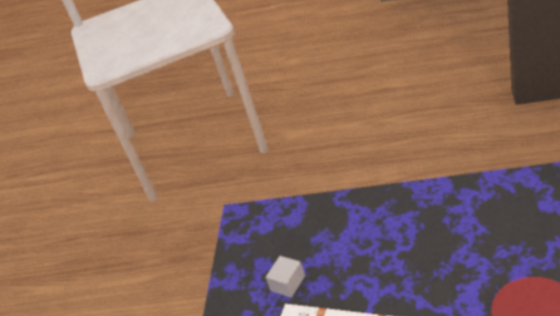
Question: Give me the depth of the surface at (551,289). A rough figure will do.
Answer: About 0.73 m

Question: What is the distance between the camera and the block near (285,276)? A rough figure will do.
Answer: About 0.81 m

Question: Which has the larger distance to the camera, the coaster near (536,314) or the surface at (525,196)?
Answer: The surface at (525,196)

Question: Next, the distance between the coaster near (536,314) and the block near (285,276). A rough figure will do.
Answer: About 0.27 m

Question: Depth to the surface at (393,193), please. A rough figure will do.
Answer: About 0.90 m

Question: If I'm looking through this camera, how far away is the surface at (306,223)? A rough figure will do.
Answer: About 0.90 m

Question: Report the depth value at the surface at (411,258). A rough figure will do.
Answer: About 0.82 m

